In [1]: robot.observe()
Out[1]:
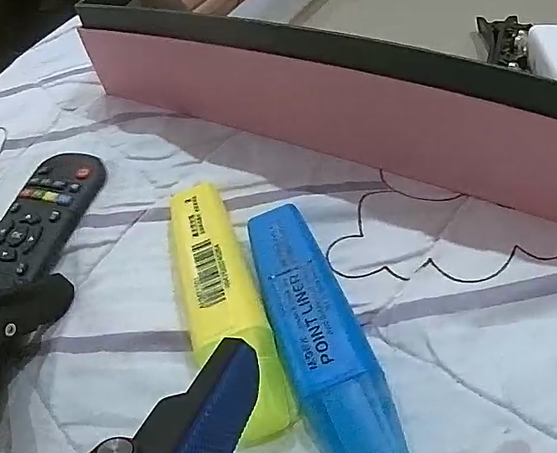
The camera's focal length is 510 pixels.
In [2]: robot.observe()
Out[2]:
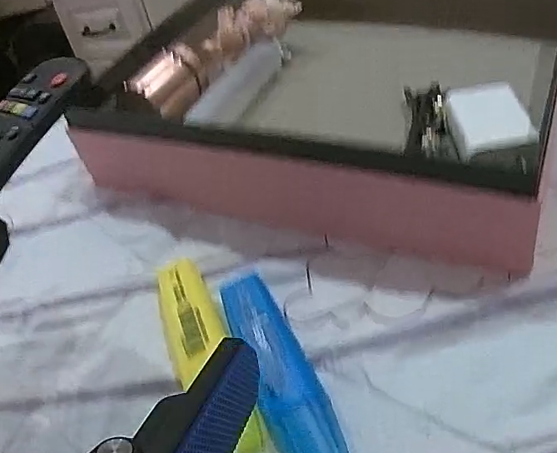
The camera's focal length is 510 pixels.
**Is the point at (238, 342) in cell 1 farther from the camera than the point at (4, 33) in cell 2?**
No.

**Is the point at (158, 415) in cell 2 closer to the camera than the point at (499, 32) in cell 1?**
Yes.

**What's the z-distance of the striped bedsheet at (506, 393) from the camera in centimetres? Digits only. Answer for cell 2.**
17.1

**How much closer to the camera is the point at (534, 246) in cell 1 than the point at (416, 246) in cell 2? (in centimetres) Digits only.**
6.1

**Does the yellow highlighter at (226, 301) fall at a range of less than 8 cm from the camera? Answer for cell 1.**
No.

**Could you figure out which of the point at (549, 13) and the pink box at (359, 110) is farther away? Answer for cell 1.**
point at (549, 13)

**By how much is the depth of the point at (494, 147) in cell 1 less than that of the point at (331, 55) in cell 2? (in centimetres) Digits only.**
20.8

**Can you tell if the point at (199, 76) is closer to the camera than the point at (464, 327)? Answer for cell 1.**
No.

